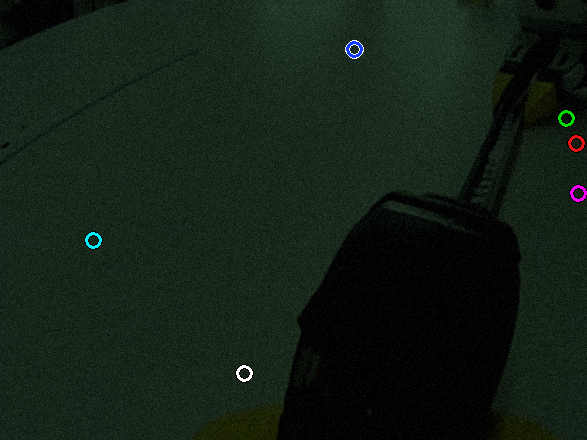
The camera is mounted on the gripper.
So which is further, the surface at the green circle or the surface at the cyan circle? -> That would be the surface at the green circle.
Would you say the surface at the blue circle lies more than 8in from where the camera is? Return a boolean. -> true
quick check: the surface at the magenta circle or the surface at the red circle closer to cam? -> the surface at the magenta circle
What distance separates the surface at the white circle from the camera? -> It's about 5.8in away.
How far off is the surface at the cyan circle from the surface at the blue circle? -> Roughly 15.3in.
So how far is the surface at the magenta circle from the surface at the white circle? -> Around 9.7in.
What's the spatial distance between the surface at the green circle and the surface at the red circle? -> ~2.5in
